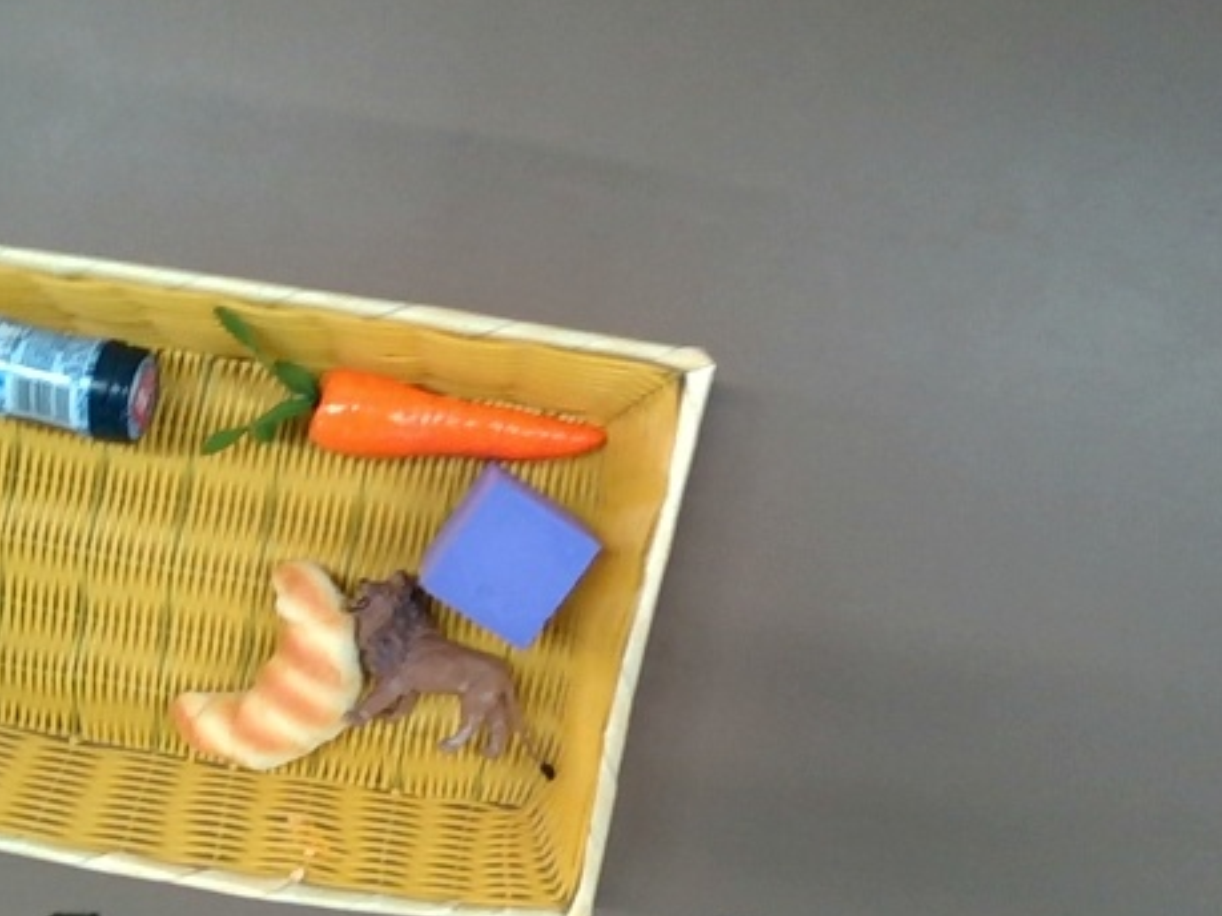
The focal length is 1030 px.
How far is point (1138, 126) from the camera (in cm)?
50.1
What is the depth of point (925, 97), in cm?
49.9
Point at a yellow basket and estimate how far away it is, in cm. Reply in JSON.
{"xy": [38, 584], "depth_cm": 54.4}
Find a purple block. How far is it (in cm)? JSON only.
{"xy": [512, 552], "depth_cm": 47.9}
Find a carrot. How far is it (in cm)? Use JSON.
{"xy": [368, 416], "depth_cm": 49.2}
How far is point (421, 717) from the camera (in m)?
0.553
